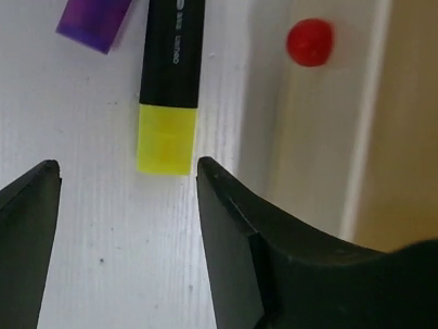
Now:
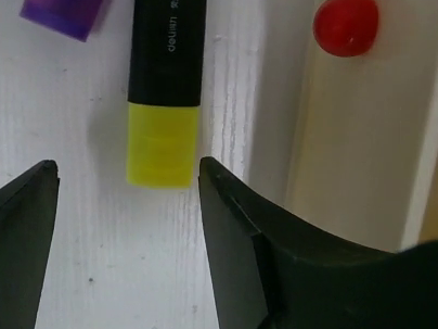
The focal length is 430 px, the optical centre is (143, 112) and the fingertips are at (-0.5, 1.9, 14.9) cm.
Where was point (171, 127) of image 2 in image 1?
[174, 125]
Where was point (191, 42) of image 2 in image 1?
[191, 56]
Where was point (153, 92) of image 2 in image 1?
[160, 95]
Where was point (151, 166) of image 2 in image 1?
[156, 158]
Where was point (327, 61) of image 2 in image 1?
[297, 71]
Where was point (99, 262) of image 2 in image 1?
[109, 244]
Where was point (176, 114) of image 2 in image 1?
[178, 114]
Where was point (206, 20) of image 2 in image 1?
[203, 39]
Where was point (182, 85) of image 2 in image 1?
[184, 90]
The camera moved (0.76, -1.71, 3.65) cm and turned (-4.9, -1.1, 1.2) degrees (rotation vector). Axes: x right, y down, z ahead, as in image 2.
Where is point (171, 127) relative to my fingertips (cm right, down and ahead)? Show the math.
In image 1: (174, 125)
Lens distortion: small
With the camera's turn undone = (174, 125) rotated by (4.9, 1.1, -1.2) degrees = (182, 87)
Parallax in y = 87 - 127 = -40 px
Pixels from centre = 87 - 112 = -25 px
Depth = (focal length * move down - pixels from centre * move ahead) / parallax = (430 * (-1.71) - (-25) * 3.65) / (-40) = (-735.3 - (-91.25)) / (-40) = -644.05 / (-40) = 16.1 cm
Right of the camera = (x - centre x) * depth / focal length = (171 - 143) * 16.1 / 430 = 1.0 cm
Down from the camera = (y - centre y) * depth / focal length = (127 - 112) * 16.1 / 430 = 0.6 cm
From the fingertips = (right, down, depth) - fingertips = (1.0, 0.6, 16.1) - (-0.5, 1.9, 14.9) = (1.5, -1.3, 1.2) cm
Would the fingertips close on that exact spot? no
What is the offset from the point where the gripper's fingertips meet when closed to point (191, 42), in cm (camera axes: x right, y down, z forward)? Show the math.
In image 1: (191, 56)
Lens distortion: small
With the camera's turn undone = (191, 56) rotated by (4.9, 1.1, -1.2) degrees = (199, 17)
Parallax in y = 17 - 42 = -25 px
Pixels from centre = 17 - 112 = -95 px
Depth = (focal length * move down - pixels from centre * move ahead) / parallax = (430 * (-1.71) - (-95) * 3.65) / (-25) = (-735.3 - (-346.75)) / (-25) = -388.55 / (-25) = 15.5 cm
Right of the camera = (x - centre x) * depth / focal length = (191 - 143) * 15.5 / 430 = 1.7 cm
Down from the camera = (y - centre y) * depth / focal length = (42 - 112) * 15.5 / 430 = -2.5 cm
From the fingertips = (right, down, depth) - fingertips = (1.7, -2.5, 15.5) - (-0.5, 1.9, 14.9) = (2.2, -4.4, 0.6) cm
Would the fingertips close on that exact spot? no
